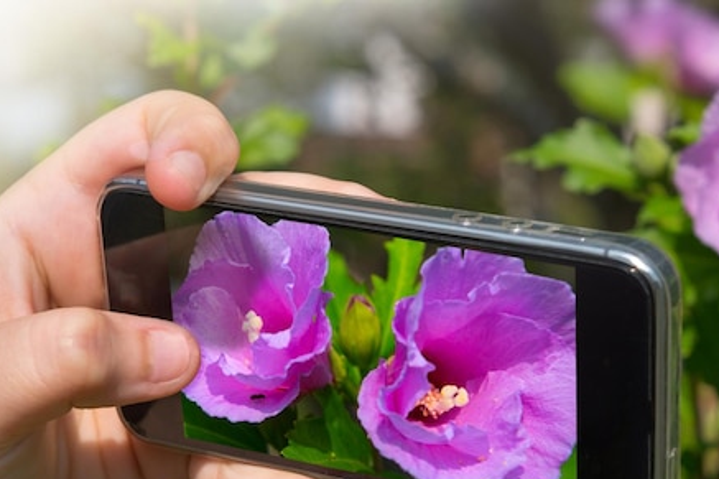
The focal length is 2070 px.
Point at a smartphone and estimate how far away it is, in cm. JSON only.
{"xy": [415, 349], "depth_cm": 47.2}
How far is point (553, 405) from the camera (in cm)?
47.4
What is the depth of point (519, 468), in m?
0.479
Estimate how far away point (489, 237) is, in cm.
46.6
